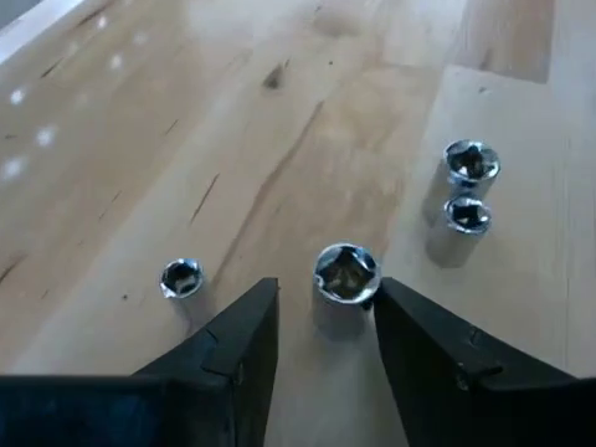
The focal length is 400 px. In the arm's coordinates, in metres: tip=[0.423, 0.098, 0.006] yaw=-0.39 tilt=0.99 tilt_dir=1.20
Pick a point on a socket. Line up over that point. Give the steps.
Socket: pixel (345, 273)
Where the gripper would land: (333, 296)
Offset right in the image: about 0.003 m
Offset up in the image: about 0.001 m
Image right, in the arm's axes = (cos(yaw), sin(yaw)) = (cos(-0.39), sin(-0.39)) = (0.925, -0.380)
Image up, in the arm's axes = (-sin(yaw), cos(yaw)) = (0.380, 0.925)
Move = offset right * image right + offset up * image up = 0.003 * (0.925, -0.380) + 0.001 * (0.380, 0.925) = (0.003, 0.000) m
New position = tip + move = (0.423, 0.098) + (0.003, 0.000) = (0.426, 0.098) m
Distance to move = sqrt(0.003^2 + 0.000^2) = 0.003 m
Lined up to begin with (within 0.02 m)? 0.003 < 0.02, so yes
